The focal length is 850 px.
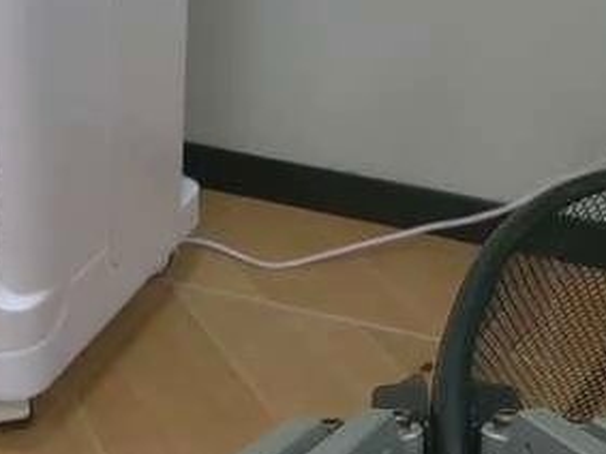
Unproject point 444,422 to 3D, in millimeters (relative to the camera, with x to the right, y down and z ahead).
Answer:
(35, 49, 207)

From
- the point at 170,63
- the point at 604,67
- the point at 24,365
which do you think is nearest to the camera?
the point at 24,365

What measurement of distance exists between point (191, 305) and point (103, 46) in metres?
0.331

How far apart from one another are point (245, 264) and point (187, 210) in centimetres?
11.5

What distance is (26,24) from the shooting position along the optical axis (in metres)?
0.530

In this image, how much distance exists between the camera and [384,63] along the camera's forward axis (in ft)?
3.250

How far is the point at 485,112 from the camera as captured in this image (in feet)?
3.208

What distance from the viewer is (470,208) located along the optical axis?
1.026 meters

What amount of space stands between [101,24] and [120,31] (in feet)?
0.111

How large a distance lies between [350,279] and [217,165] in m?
0.267

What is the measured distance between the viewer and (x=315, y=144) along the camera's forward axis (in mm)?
1061

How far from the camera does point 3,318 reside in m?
0.603

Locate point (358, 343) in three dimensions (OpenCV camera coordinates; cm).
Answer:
(5.7, 11.5, 83.6)

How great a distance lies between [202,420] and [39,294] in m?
0.185

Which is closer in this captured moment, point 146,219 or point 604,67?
point 146,219

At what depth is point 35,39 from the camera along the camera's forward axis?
539mm

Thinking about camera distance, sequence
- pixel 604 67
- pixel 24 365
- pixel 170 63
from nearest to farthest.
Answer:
1. pixel 24 365
2. pixel 170 63
3. pixel 604 67

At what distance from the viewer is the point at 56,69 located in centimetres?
57.0

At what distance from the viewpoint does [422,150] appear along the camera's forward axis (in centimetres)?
102.2

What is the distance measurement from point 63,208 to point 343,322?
0.349 m

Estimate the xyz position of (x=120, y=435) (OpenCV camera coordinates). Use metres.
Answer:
(-0.144, 0.167, 0.697)

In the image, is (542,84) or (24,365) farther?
(542,84)
